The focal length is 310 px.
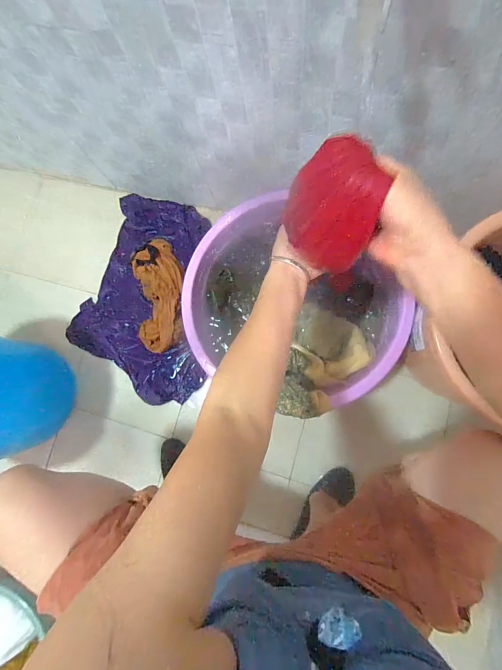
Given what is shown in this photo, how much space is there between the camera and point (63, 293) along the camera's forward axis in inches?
35.96

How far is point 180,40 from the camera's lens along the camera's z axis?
39.8 centimetres

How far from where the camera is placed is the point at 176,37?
0.394 m

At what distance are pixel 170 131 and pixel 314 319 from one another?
0.444 meters

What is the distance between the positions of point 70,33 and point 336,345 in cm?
62.0

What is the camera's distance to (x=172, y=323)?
73.8 centimetres

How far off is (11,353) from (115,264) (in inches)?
12.50

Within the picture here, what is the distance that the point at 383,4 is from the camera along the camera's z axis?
11.90 inches

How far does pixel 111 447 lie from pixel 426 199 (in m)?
0.827

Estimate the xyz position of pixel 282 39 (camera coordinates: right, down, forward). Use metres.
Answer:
(0.036, -0.347, 0.366)

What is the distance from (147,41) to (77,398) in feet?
2.427

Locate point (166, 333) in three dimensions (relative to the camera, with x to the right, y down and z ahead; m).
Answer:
(-0.198, -0.004, 0.731)

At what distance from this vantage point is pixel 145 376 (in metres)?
0.751

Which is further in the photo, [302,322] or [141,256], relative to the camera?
[141,256]

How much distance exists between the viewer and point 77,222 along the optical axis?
92.1cm

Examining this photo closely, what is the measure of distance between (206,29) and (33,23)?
10.49 inches

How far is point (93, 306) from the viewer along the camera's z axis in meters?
0.790

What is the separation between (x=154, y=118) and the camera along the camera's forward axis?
0.556 m

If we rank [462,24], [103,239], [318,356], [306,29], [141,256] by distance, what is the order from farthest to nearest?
[103,239], [141,256], [318,356], [306,29], [462,24]

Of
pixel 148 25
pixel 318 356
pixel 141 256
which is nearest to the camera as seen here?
pixel 148 25

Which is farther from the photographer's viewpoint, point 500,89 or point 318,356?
point 318,356

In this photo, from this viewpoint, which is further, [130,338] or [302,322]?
[130,338]

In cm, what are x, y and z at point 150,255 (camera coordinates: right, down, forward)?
(-24.2, -19.2, 74.9)
